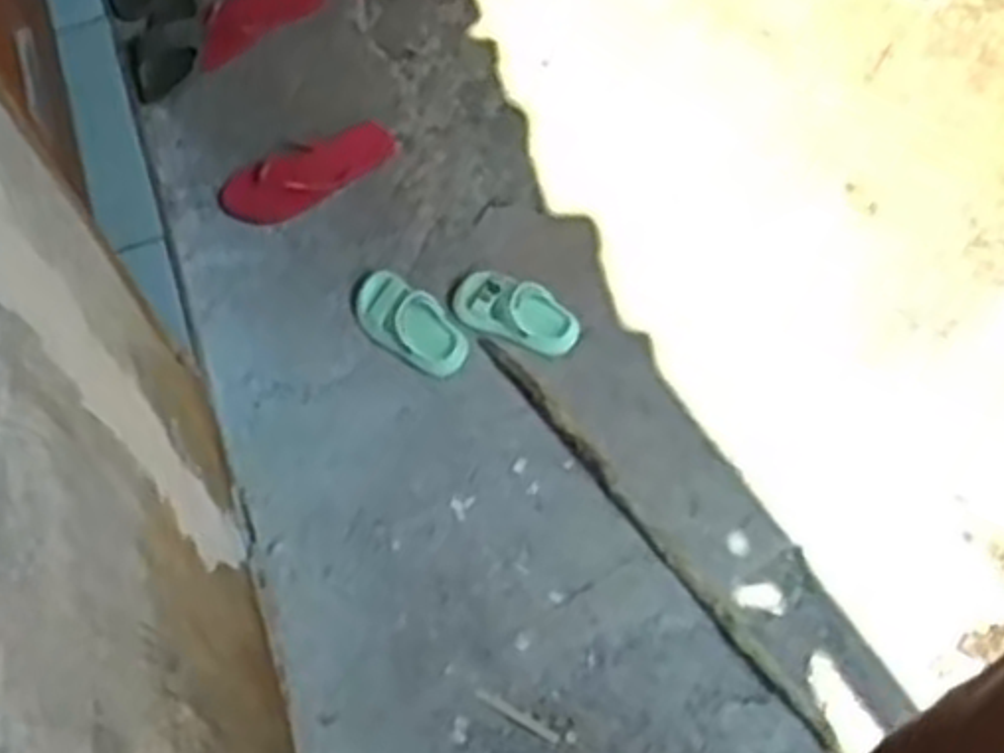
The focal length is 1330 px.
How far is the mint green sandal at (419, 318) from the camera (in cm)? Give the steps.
Endpoints: (355, 285), (467, 361)
Physical size ≈ 17.5 cm
Size in pixels = √((467 - 355)² + (361 - 285)²) = 135 px
Depth = focal length × physical size / size in pixels = 1330 × 17.5 / 135 = 172.4 cm
